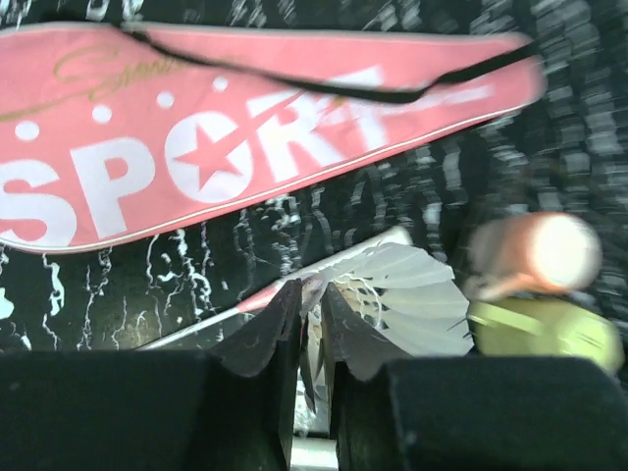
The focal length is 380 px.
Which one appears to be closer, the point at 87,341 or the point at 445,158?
the point at 87,341

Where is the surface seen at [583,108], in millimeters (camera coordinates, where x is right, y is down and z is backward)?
(386, -188, -545)

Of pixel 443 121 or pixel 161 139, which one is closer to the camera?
pixel 161 139

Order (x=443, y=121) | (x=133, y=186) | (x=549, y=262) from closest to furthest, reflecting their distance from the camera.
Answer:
(x=549, y=262) < (x=133, y=186) < (x=443, y=121)

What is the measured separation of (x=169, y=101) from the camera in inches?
16.47

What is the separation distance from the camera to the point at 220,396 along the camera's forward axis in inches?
1.80

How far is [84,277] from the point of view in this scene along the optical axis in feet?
1.293

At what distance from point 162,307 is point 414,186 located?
12.85 inches

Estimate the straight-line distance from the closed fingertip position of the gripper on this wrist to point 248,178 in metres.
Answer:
0.299

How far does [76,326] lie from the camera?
38.7 cm

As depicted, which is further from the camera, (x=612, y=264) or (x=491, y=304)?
(x=612, y=264)

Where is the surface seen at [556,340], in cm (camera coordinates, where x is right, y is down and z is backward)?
(22.2, 9.3, -34.9)

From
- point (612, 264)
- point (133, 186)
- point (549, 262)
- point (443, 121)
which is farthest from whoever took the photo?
point (612, 264)

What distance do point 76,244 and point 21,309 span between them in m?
0.089

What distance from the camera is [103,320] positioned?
1.289ft

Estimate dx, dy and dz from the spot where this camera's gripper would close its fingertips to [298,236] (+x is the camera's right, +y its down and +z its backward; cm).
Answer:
(-1.7, -2.2, -29.3)

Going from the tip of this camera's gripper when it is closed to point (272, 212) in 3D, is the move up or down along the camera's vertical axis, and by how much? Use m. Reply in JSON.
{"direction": "up", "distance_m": 0.050}

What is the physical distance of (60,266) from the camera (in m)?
0.391

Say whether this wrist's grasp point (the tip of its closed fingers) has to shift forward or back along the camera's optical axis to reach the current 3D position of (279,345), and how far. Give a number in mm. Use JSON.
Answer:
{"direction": "back", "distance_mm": 63}

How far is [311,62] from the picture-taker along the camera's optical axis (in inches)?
17.92

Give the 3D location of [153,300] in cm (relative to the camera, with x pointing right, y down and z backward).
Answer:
(-17.2, 6.5, -40.5)

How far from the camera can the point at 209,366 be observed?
40 mm

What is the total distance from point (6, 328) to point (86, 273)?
3.50 inches

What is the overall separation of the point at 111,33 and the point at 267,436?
46.8 cm

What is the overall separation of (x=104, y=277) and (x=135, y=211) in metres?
0.077

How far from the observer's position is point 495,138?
0.509 meters

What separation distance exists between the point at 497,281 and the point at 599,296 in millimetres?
226
